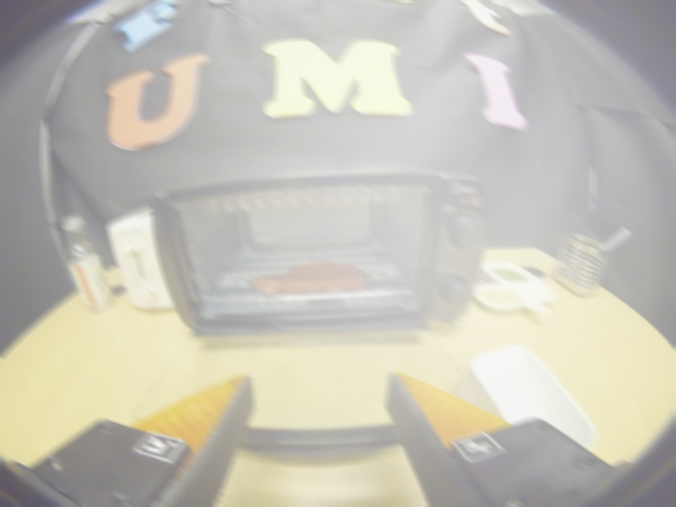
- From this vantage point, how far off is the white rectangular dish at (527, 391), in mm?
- 167 millimeters
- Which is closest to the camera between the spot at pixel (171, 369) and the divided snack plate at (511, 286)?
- The spot at pixel (171, 369)
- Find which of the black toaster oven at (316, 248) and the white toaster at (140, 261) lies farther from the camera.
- The black toaster oven
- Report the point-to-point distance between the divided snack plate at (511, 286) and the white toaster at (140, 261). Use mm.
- 564 millimeters
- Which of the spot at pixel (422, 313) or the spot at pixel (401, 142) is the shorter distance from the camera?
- The spot at pixel (422, 313)
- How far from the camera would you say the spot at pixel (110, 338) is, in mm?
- 267 millimeters
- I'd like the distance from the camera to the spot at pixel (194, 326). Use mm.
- 261 millimeters
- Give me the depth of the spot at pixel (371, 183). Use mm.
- 240 millimeters
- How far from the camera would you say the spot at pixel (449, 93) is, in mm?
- 557 millimeters
